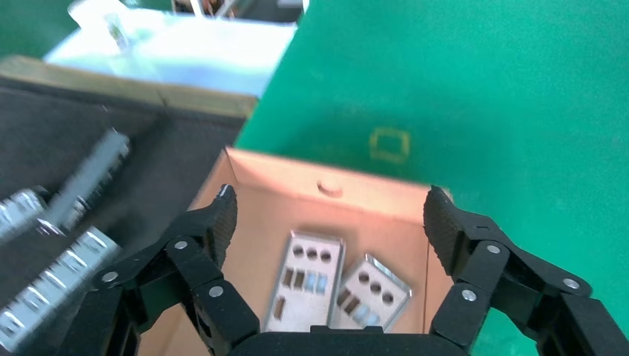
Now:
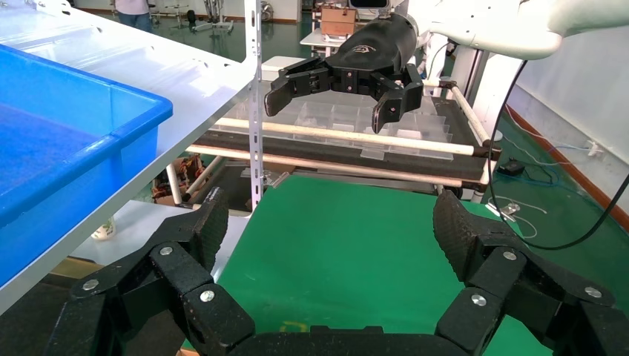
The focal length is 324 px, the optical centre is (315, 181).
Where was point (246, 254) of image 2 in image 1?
[306, 47]
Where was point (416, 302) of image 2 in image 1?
[579, 106]
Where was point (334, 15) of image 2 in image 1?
out of view
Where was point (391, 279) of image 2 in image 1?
[533, 75]
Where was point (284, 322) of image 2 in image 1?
[375, 131]
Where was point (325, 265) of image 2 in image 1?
[427, 58]
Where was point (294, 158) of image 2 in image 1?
out of view
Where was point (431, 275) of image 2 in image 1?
[598, 70]
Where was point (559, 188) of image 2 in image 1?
out of view
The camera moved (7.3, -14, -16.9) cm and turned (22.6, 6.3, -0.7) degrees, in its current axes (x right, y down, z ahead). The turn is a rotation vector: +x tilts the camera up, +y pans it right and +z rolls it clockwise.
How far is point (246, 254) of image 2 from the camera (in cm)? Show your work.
Match in image 1: (306, 47)
Lens distortion: small
Without the rotation = (306, 47) rotated by (-22.6, -6.3, 0.7) degrees = (272, 181)
Disparity in y = 181 − 254 = -73 px
Pixels from centre = 181 − 181 = 0 px
Depth = (focal length × move down − pixels from centre × move ahead) / disparity = (324 × (-14) − 0 × (-16.9)) / (-73) = (-4536 − 0) / (-73) = -4536 / (-73) = 62.1 cm
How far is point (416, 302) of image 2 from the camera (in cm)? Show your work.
Match in image 1: (579, 106)
Lens distortion: small
Without the rotation = (579, 106) rotated by (-22.6, -6.3, 0.7) degrees = (522, 239)
Disparity in x = 522 − 416 = 106 px
Pixels from centre = 522 − 315 = 207 px
Depth = (focal length × move right − pixels from centre × move ahead) / disparity = (324 × 7.3 − 207 × (-16.9)) / 106 = (2365.2 − (-3498.3)) / 106 = 5863.5 / 106 = 55.3 cm
